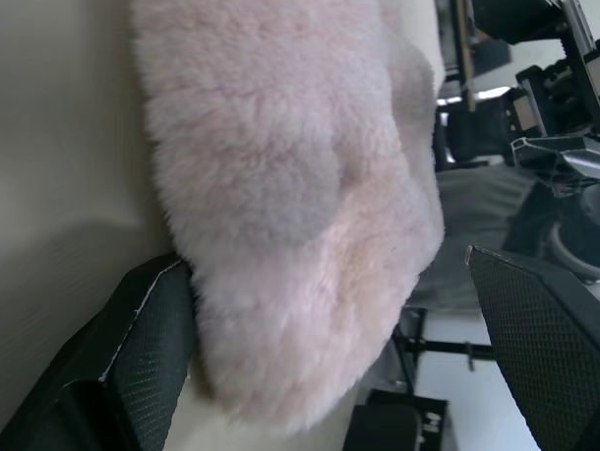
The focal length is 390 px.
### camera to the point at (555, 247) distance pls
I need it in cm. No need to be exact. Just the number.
30

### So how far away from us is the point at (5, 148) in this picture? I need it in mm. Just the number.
60

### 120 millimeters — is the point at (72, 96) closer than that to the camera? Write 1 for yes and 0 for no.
1

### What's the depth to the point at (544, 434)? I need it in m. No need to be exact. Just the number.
0.07

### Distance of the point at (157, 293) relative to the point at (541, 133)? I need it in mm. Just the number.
199

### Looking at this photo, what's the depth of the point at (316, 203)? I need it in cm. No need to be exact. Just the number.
9

